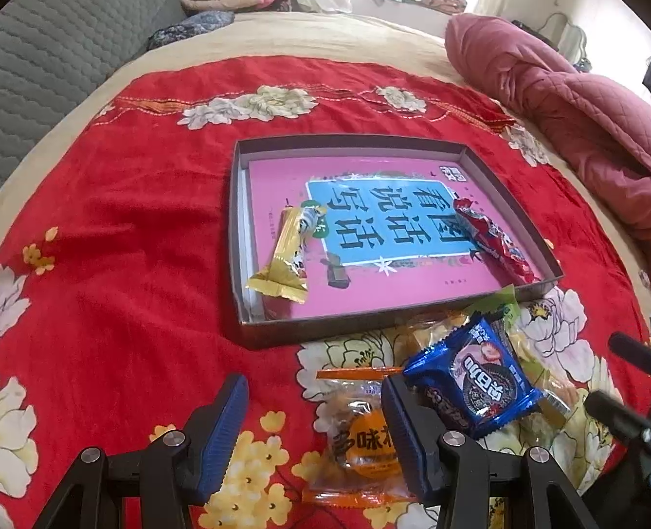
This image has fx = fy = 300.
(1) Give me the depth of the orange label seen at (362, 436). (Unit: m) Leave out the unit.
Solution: 0.142
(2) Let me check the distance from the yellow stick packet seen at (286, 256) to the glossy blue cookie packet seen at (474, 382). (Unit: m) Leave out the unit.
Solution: 0.141
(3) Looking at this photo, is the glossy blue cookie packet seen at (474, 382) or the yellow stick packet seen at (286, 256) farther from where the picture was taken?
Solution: yellow stick packet
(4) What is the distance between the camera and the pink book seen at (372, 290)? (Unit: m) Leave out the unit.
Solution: 0.232
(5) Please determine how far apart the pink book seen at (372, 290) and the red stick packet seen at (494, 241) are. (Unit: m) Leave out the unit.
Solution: 0.137
